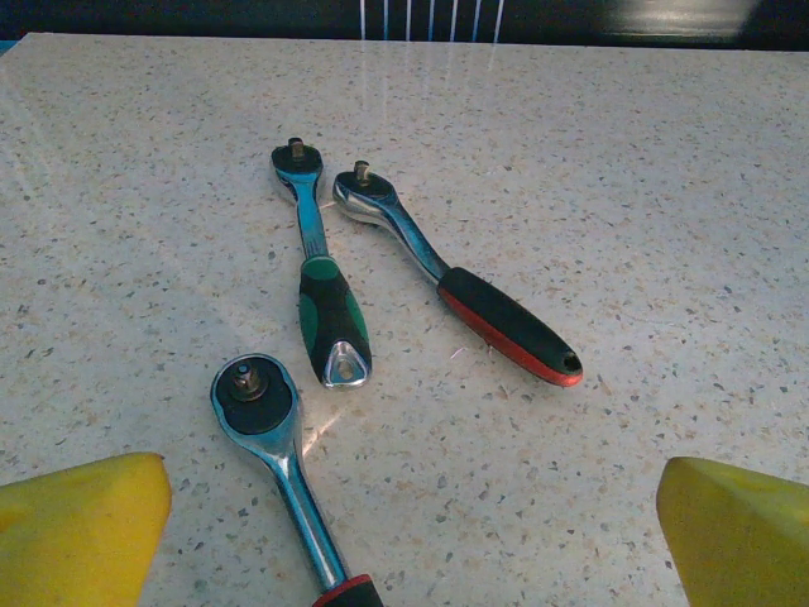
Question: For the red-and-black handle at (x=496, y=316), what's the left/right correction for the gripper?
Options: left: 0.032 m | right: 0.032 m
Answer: right: 0.032 m

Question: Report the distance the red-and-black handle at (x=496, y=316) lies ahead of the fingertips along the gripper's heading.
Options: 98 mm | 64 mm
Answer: 98 mm

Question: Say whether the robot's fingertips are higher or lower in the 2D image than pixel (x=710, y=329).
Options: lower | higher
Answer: lower

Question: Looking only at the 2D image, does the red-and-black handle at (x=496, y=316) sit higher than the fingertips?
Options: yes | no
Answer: yes

